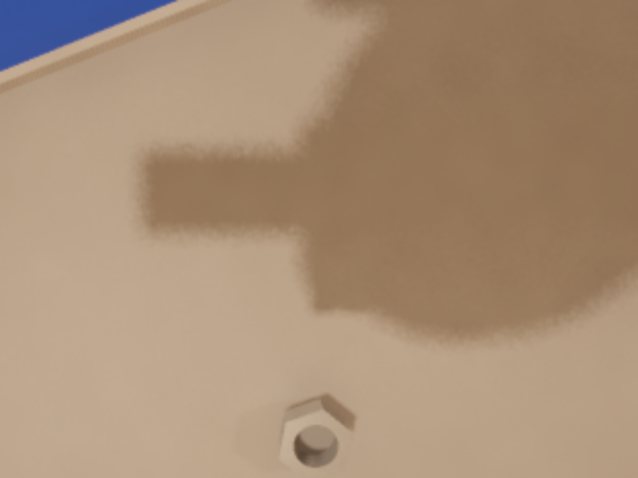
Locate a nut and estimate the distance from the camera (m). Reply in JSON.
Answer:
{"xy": [326, 458], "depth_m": 0.199}

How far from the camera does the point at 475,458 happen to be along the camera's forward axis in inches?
8.17

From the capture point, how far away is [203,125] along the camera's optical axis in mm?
191

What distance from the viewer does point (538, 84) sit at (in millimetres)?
197

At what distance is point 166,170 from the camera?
0.19m

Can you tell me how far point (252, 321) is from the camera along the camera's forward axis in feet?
0.65

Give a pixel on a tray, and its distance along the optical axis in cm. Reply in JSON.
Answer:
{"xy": [266, 248], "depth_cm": 19.6}

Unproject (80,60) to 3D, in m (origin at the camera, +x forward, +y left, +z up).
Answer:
(0.185, 0.053, 0.040)

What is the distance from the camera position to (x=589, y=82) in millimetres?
198

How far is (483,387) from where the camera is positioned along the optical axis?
205 millimetres

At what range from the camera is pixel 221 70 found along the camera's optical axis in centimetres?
19.0
